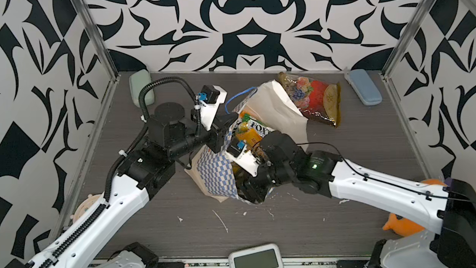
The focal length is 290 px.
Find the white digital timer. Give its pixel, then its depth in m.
(263, 263), 0.736 m
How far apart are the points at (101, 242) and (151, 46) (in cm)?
87.0
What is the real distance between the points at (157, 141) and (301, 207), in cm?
53.9
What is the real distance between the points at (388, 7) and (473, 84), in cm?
39.4
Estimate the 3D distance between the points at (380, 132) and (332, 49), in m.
0.380
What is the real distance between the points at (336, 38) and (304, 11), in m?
0.196
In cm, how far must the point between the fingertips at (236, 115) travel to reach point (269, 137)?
12.4
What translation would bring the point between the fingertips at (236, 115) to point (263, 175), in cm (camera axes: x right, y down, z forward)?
6.2, 13.4, -5.1
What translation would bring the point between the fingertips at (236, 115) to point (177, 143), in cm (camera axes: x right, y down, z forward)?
-11.9, 5.1, -12.1
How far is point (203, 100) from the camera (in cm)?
59.0
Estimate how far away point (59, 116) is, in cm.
92.9
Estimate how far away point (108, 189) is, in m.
0.484
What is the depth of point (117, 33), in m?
1.131
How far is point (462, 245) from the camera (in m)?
0.411
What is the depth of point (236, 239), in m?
0.818
